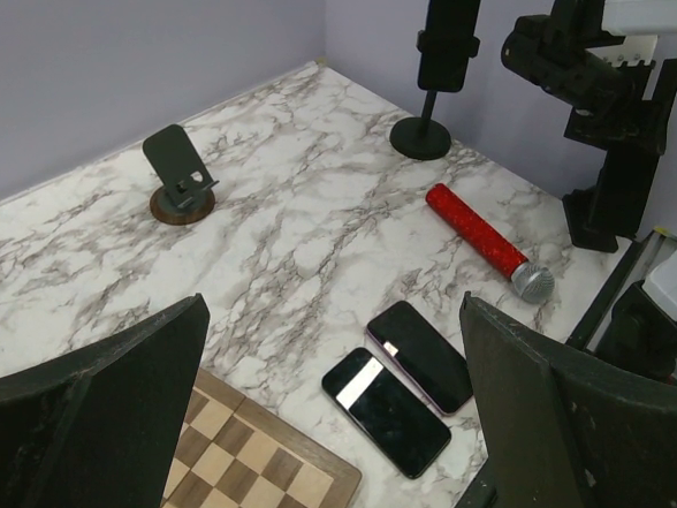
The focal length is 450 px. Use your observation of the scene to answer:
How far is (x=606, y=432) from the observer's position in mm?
65

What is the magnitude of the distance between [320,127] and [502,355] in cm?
77.0

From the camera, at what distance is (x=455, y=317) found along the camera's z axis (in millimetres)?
590

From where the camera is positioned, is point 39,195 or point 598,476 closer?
point 598,476

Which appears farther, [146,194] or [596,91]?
[146,194]

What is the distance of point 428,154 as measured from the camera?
78.8 centimetres

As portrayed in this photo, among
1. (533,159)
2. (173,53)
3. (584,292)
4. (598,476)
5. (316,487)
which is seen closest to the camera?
(598,476)

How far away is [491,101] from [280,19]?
431mm

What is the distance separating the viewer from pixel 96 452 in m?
0.087

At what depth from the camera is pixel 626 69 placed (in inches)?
20.34

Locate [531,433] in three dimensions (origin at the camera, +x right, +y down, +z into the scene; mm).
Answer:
(40, 38, 93)

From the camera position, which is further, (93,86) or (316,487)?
(93,86)

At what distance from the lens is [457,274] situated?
636 millimetres

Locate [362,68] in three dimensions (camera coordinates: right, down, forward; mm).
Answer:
(51, -395, 956)

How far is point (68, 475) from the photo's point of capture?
3.11 inches

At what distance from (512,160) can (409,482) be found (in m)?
0.604

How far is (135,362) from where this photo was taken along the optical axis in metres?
0.102

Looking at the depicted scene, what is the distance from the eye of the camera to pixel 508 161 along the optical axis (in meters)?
0.836

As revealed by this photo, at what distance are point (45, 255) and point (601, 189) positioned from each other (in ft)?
2.551

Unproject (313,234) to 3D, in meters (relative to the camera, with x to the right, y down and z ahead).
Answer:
(-0.036, -0.029, 0.665)

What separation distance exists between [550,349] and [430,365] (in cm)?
45.7

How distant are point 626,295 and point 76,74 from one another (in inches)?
30.32

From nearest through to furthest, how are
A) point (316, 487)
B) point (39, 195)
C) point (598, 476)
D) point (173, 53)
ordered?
1. point (598, 476)
2. point (316, 487)
3. point (39, 195)
4. point (173, 53)
